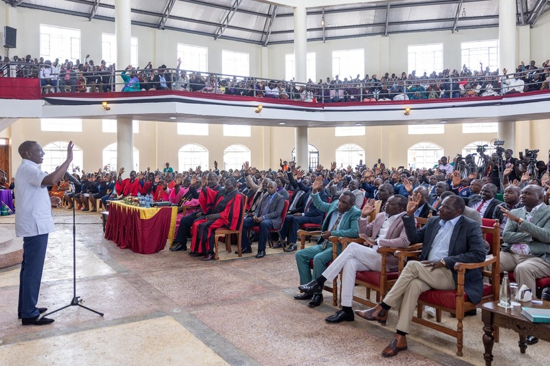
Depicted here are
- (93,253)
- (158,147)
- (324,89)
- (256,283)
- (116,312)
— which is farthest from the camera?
(158,147)

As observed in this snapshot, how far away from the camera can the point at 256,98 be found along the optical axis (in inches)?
602

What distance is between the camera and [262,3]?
21578 mm

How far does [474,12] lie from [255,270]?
64.8 ft

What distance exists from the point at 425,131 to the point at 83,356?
20973 mm

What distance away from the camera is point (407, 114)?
16172mm

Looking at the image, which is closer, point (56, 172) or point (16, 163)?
point (56, 172)

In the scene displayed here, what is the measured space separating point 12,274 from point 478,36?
2203 cm

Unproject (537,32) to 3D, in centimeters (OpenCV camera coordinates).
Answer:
(1187, -681, 2027)

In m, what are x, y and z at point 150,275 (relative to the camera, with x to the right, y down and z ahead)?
(-1.75, 1.30, 6.29)

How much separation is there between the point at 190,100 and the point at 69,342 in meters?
10.8

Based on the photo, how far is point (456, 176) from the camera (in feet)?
24.0

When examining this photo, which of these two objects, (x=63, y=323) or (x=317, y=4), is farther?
(x=317, y=4)

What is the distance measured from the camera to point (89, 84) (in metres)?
14.2

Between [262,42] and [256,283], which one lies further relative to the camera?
[262,42]

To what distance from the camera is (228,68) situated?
23531 mm

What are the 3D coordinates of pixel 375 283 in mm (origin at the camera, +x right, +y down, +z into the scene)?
(984, 994, 4406)

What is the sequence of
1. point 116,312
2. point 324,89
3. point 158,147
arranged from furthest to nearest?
point 158,147 → point 324,89 → point 116,312

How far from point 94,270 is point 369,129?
1807cm

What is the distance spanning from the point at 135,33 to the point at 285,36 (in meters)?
7.54

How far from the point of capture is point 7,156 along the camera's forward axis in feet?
61.5

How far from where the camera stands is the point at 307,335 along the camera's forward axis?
4.09 meters

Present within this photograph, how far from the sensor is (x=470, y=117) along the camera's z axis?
1573cm
